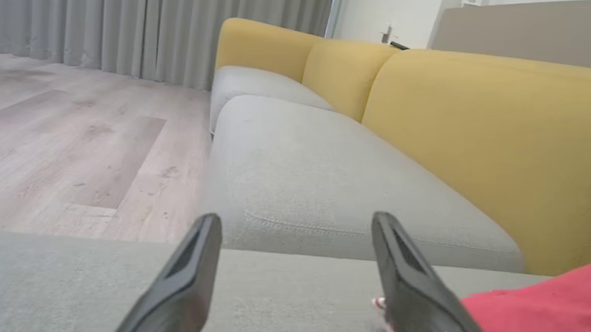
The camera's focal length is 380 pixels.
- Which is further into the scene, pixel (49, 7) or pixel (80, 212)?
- Pixel (49, 7) is more distant.
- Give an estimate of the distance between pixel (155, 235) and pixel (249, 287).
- My estimate is 818mm.
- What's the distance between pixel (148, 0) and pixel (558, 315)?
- About 3605mm, straight-line.
